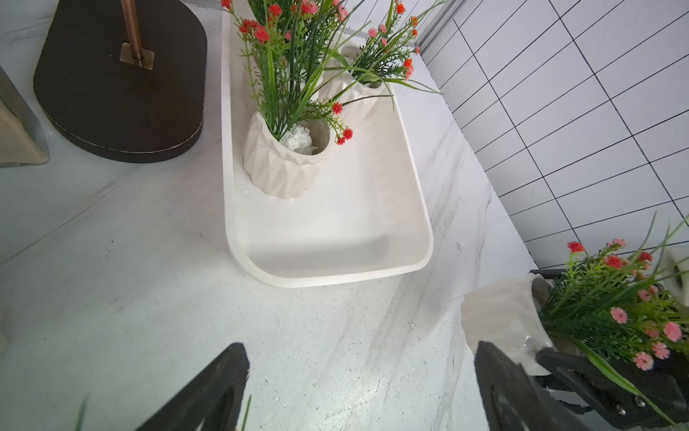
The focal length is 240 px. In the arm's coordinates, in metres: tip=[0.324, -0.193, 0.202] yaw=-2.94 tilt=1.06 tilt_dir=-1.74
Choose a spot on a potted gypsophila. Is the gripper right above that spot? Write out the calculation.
Potted gypsophila: pixel (379, 61)
Spot straight below the gripper: (251, 351)
Error right in the image ≈ 0.075 m
Error up in the image ≈ 0.319 m
Image right, in the arm's axes = (cos(yaw), sin(yaw)) = (cos(-2.94), sin(-2.94)) = (-0.980, -0.200)
Image up, in the arm's axes = (-sin(yaw), cos(yaw)) = (0.200, -0.980)
Move = error right × image right + error up × image up = 0.075 × (-0.980, -0.200) + 0.319 × (0.200, -0.980) = (-0.010, -0.328) m
New position = tip + move = (0.324, -0.193) + (-0.010, -0.328) = (0.314, -0.521) m
Distance to move = √((-0.010)² + (-0.328)²) = 0.328 m
Lined up (within 0.02 m)? 0.328 ≥ 0.02, so no
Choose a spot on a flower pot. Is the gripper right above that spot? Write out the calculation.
Flower pot: pixel (283, 171)
Spot straight below the gripper: (251, 351)
Error right in the image ≈ -0.011 m (as if seen from straight overhead; perspective puts the point's pixel right of the landing spot)
Error up in the image ≈ 0.158 m
Image right, in the arm's axes = (cos(yaw), sin(yaw)) = (cos(-2.94), sin(-2.94)) = (-0.980, -0.200)
Image up, in the arm's axes = (-sin(yaw), cos(yaw)) = (0.200, -0.980)
Move = error right × image right + error up × image up = -0.011 × (-0.980, -0.200) + 0.158 × (0.200, -0.980) = (0.042, -0.153) m
New position = tip + move = (0.324, -0.193) + (0.042, -0.153) = (0.366, -0.346) m
Distance to move = √(0.042² + (-0.153)²) = 0.159 m
Lined up (within 0.02 m)? 0.159 ≥ 0.02, so no
